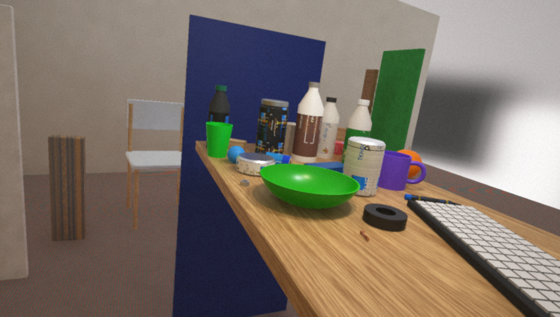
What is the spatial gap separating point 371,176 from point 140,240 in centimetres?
187.9

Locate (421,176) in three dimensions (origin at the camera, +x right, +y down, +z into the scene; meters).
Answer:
(0.317, 0.041, 0.715)

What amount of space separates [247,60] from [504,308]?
1.088 meters

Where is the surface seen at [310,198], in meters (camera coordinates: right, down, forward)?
(0.047, 0.061, 0.486)

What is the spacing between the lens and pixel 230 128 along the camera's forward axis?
2.588 ft

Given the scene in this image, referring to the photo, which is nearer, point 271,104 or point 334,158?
point 271,104

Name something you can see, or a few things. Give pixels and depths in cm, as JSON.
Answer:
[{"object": "keyboard", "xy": [498, 255], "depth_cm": 41.1}, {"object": "ball", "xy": [234, 153], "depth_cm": 73.7}, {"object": "marker", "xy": [428, 199], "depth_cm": 64.1}, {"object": "bowl", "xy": [309, 183], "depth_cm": 63.2}]

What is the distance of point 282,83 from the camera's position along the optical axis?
1.291m

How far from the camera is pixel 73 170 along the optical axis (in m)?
1.880

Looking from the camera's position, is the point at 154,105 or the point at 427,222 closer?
the point at 427,222

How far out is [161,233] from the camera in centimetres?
219.5

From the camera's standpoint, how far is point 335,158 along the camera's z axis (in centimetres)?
97.6

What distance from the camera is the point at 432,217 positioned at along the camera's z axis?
20.80 inches

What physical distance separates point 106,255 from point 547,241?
6.631ft

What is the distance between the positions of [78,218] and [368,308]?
2125 millimetres

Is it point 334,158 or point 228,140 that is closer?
point 228,140

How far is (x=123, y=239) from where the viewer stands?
81.06 inches

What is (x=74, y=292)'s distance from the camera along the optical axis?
1.537 m
